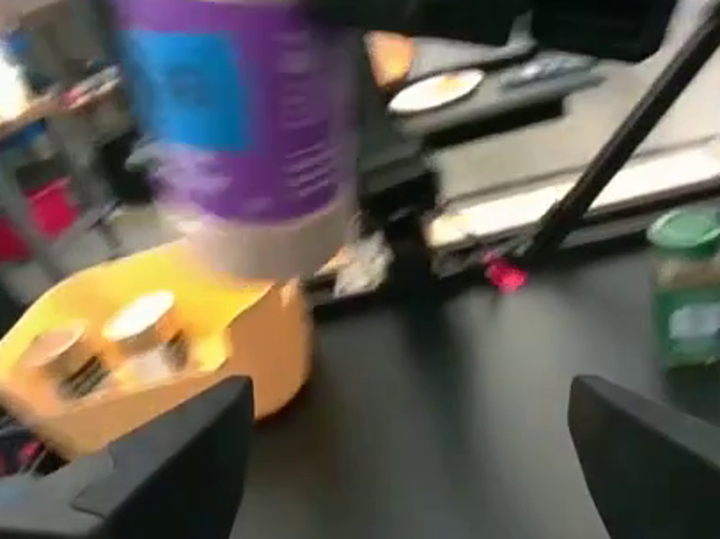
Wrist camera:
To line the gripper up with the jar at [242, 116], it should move 3.4 centimetres left and 5.0 centimetres up.
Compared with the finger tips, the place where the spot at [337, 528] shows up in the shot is lower.
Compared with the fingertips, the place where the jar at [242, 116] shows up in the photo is higher.
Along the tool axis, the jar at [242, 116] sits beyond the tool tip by 2.5 centimetres.
